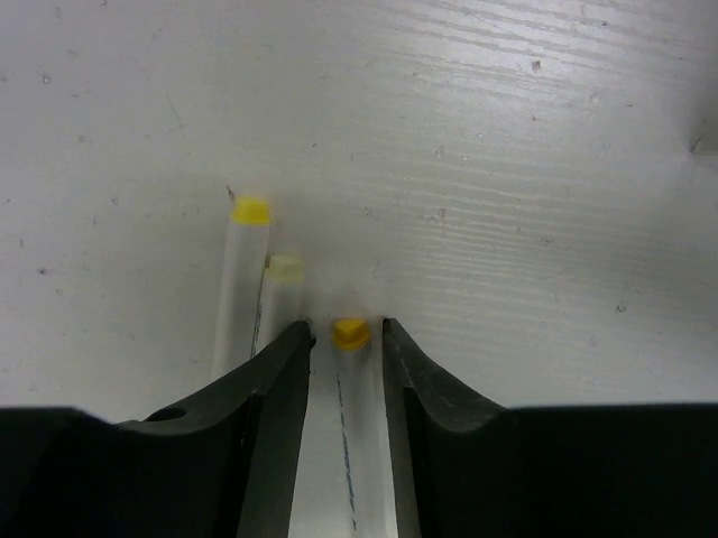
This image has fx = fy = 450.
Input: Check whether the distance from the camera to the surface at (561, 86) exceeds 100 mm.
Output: Yes
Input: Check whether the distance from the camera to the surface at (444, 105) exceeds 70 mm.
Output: Yes
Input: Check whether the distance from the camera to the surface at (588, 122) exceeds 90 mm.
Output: Yes
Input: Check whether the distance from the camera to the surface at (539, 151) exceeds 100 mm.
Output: Yes
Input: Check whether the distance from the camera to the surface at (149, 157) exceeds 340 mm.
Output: No
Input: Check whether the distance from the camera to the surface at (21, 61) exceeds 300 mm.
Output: No
